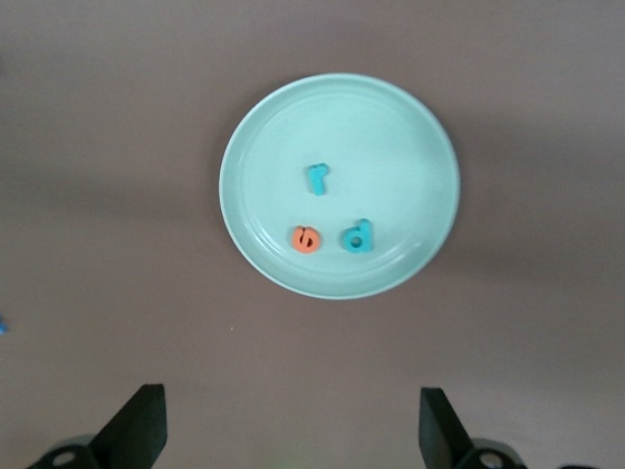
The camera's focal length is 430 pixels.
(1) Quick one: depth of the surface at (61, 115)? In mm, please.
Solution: 374mm.
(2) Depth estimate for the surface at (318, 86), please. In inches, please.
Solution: 13in.
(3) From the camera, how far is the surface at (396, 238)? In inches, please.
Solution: 16in.
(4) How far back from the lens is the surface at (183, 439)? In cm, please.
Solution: 54cm.
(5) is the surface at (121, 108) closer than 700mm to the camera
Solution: Yes.
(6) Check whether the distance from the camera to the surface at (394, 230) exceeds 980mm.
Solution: No.
